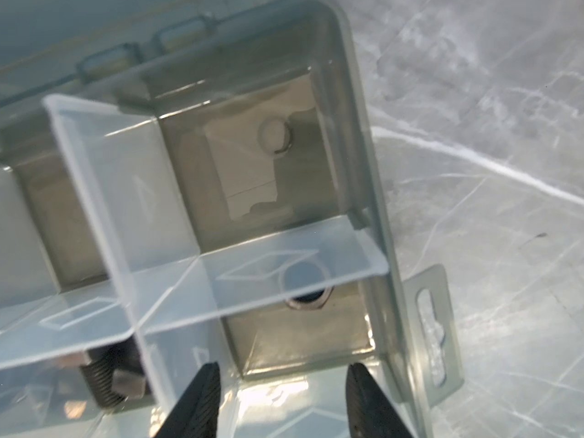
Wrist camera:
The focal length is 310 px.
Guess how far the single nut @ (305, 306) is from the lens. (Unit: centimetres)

14.3

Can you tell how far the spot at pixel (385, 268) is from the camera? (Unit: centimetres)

8.1

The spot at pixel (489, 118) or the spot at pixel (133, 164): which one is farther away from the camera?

spot at pixel (489, 118)

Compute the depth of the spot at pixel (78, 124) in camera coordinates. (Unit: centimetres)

7.9

